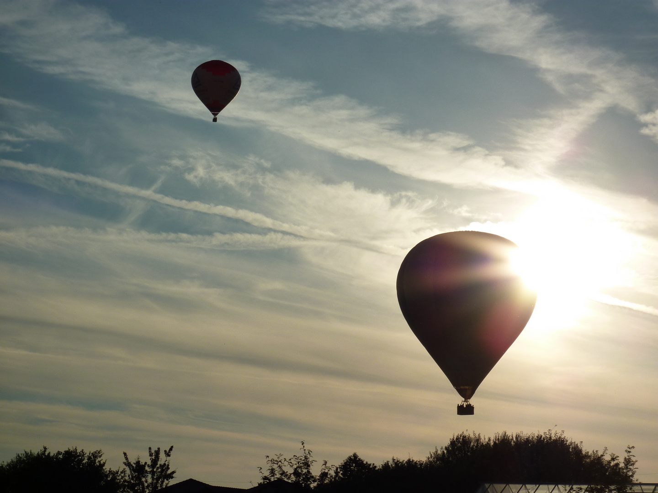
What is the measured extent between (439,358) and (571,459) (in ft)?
163

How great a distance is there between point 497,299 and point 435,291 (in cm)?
368

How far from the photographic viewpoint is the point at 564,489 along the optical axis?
43844mm

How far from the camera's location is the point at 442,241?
36688 millimetres

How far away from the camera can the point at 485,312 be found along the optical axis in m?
36.4

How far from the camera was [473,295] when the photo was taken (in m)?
36.0

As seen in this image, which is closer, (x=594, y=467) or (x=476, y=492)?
(x=476, y=492)

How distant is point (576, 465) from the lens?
2970 inches

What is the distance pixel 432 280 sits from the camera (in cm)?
3584

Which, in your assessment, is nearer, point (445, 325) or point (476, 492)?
point (445, 325)

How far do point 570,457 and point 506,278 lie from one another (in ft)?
162

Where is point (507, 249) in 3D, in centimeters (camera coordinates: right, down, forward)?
(981, 19, 3788)

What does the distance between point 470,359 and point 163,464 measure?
41.1 meters

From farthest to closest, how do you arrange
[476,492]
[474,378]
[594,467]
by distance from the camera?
[594,467], [476,492], [474,378]

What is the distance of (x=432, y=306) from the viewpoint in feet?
118

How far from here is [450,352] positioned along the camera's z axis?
35.5m

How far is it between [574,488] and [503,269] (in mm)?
15513

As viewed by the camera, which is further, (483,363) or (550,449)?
(550,449)

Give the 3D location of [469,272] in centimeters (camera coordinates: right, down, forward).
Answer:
(735, 136, 3625)

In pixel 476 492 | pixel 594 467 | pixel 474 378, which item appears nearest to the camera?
pixel 474 378

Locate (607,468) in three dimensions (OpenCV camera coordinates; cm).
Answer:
(1918, 1533, 4762)

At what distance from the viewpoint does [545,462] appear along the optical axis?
77.8 m

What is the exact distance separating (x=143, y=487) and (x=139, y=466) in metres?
1.96
